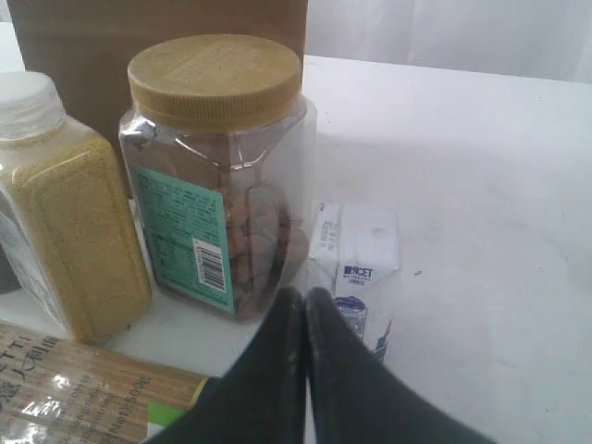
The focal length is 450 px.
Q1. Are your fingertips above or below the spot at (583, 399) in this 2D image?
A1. above

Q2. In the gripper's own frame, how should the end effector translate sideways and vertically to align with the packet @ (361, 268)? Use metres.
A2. right by 0.032 metres, down by 0.036 metres

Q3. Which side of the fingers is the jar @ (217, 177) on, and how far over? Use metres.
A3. left by 0.041 metres

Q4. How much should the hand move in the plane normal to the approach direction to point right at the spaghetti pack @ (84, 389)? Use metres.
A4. left by 0.112 metres, down by 0.106 metres

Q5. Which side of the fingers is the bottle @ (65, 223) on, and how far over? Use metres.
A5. left by 0.118 metres

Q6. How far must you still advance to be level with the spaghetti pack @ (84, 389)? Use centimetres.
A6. roughly 9.5 centimetres

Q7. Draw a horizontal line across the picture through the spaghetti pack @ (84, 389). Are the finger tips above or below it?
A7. above

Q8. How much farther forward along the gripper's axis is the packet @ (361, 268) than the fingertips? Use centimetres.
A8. roughly 9.8 centimetres

